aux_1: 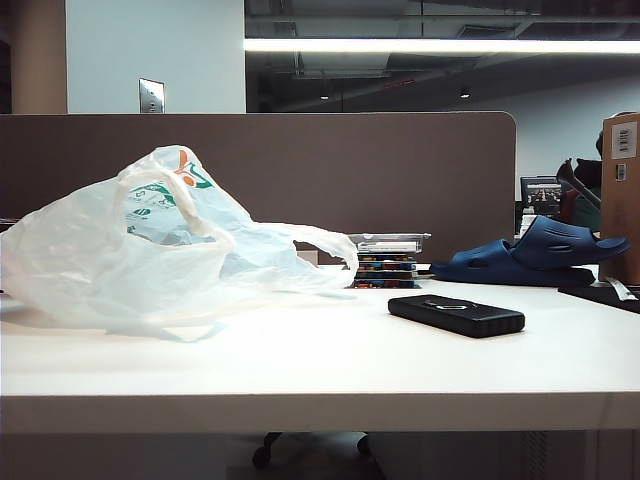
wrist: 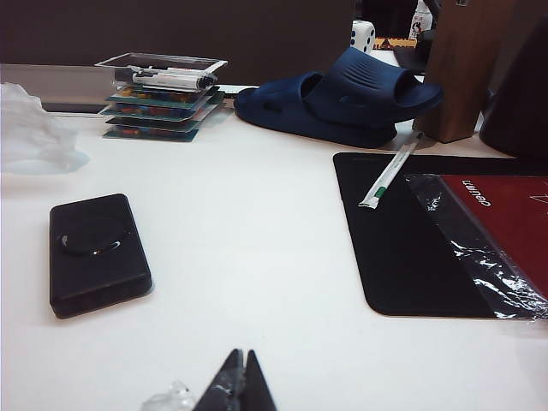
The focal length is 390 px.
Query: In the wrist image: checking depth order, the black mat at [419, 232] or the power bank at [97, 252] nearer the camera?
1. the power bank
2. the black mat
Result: 1. the power bank
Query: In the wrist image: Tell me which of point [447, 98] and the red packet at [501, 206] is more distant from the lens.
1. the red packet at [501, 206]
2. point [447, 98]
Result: 2. point [447, 98]
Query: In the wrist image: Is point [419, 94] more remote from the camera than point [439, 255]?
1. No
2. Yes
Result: 2. Yes
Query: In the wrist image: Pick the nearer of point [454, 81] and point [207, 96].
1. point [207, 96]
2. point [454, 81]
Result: 2. point [454, 81]
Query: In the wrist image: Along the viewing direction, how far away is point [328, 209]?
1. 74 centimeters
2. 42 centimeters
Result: 2. 42 centimeters
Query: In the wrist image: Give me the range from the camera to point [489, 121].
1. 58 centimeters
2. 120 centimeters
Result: 1. 58 centimeters
